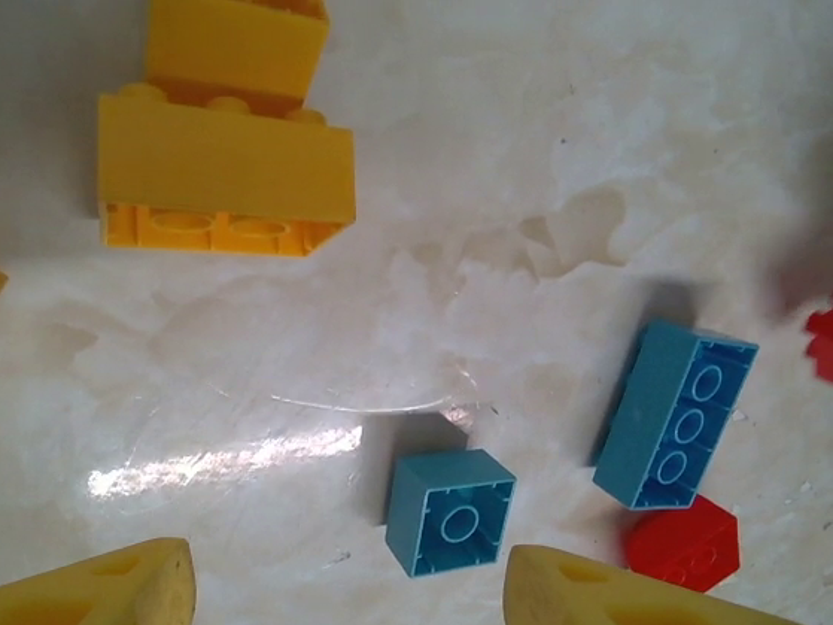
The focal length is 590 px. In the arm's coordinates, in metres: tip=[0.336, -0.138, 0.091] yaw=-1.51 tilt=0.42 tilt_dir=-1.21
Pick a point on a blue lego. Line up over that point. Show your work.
Blue lego: pixel (686, 381)
Where the gripper would land: (241, 396)
Gap right in the image ≈ 0.145 m
Gap up in the image ≈ -0.009 m (measured in the arm's xy plane; from this camera angle, the point appears above the landing spot)
Image right, in the arm's axes = (cos(yaw), sin(yaw)) = (cos(-1.51), sin(-1.51)) = (0.061, -0.998)
Image up, in the arm's axes = (-sin(yaw), cos(yaw)) = (0.998, 0.061)
Move = gap right × image right + gap up × image up = 0.145 × (0.061, -0.998) + (-0.009) × (0.998, 0.061) = (0.000, -0.145) m
Target = tip + move = (0.336, -0.138) + (0.000, -0.145) = (0.336, -0.283) m
Length of the move = √(0.000² + (-0.145)²) = 0.145 m
Already lined up (within 0.02 m)? 0.145 ≥ 0.02, so no
